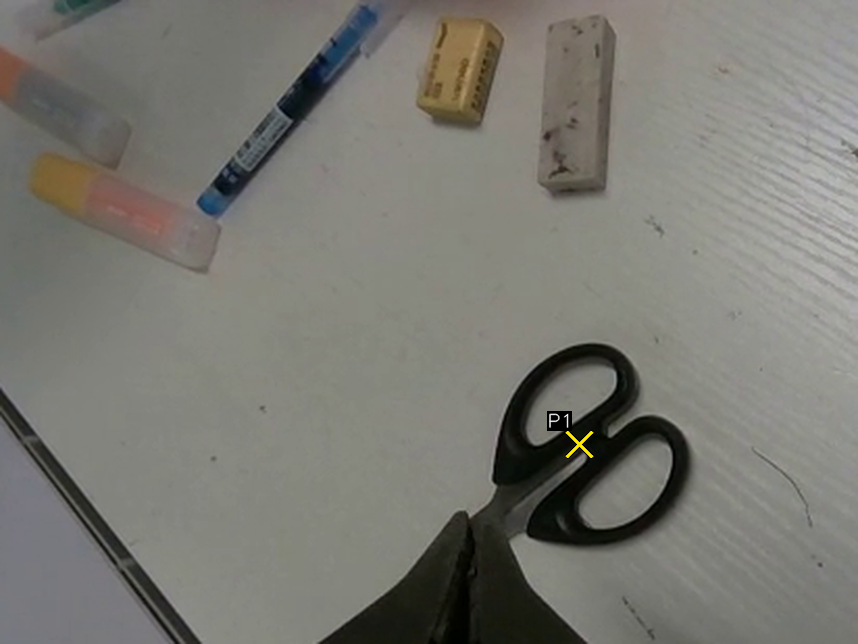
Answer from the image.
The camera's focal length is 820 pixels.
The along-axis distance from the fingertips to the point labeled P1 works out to 8.6 cm.
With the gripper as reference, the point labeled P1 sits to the right.
